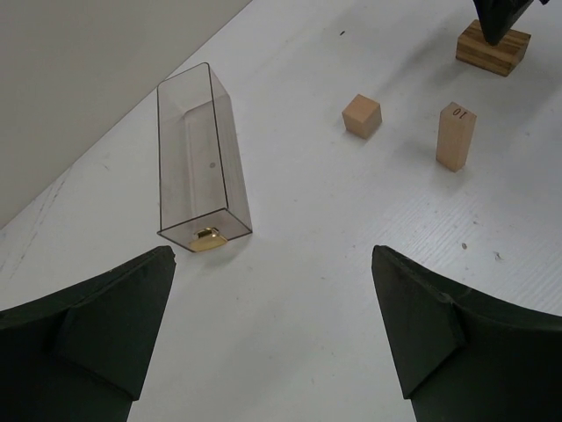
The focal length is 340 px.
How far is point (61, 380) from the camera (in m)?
0.077
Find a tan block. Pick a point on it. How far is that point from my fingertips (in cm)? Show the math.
Where the fingertips would meet: at (269, 253), depth ~ 14.9 cm
Tan block: at (362, 114), depth ~ 36.4 cm
Ahead = object depth - fingertip depth = 36.4 - 14.9 = 21.5 cm
Right of the fingertips ~ 8.9 cm
Down from the fingertips ~ -12.3 cm
Straight-line distance = sqrt(ahead**2 + right**2 + down**2) = sqrt(21.5**2 + 8.9**2 + (-12.3)**2) = 26.3 cm
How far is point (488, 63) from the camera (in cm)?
35.9
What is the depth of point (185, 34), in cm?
52.4
